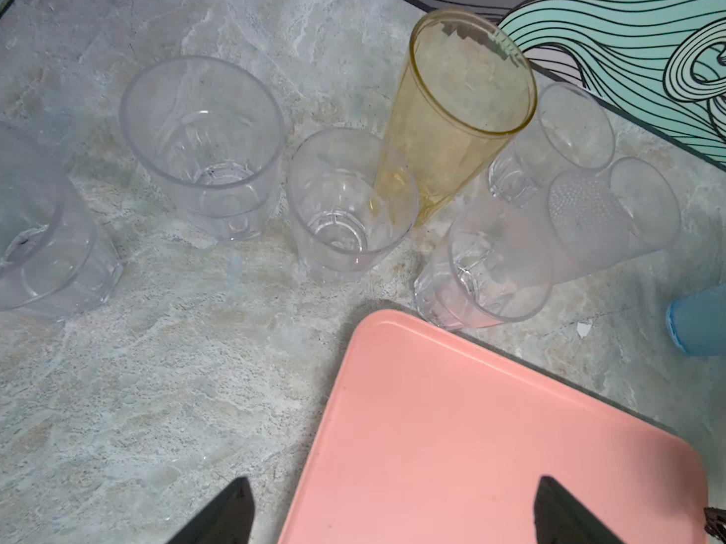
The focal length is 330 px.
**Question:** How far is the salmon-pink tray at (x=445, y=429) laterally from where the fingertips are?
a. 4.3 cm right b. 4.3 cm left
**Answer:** a.

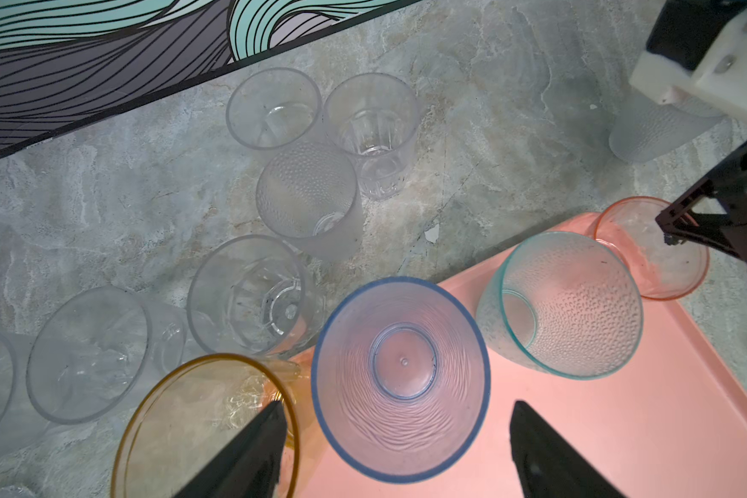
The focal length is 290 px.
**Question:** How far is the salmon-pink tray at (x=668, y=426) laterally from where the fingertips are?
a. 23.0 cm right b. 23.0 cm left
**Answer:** a.

